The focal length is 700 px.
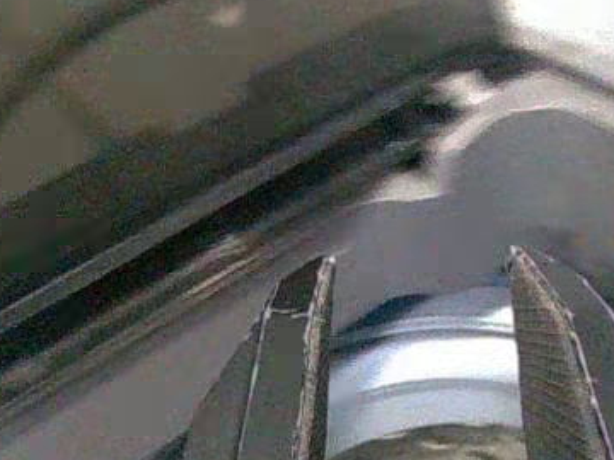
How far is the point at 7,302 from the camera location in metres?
0.301

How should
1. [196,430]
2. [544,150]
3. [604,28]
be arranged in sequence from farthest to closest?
1. [604,28]
2. [544,150]
3. [196,430]

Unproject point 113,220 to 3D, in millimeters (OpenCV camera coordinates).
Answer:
(-86, -5, 316)

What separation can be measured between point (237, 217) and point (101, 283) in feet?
0.218

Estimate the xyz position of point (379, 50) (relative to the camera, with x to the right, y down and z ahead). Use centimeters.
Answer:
(3.4, -8.4, 32.0)

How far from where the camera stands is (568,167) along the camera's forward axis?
29.2 cm

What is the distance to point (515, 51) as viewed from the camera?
328 mm

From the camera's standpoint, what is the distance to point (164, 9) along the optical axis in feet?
0.901

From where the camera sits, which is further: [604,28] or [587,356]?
[604,28]

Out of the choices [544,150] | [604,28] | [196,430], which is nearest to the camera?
[196,430]

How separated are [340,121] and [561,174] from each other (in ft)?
0.333

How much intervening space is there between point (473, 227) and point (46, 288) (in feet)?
0.640

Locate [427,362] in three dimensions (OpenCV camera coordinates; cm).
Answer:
(7.3, 8.0, 42.6)

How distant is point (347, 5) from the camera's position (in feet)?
0.998

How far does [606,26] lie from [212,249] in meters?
0.449

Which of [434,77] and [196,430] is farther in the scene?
[434,77]

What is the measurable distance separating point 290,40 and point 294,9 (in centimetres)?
1.4

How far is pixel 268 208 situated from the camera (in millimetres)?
323

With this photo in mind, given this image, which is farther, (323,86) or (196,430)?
(323,86)

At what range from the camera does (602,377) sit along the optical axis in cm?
7.6

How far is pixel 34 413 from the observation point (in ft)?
0.997

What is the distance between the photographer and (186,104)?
0.988 feet

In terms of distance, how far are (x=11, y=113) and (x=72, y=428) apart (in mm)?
138
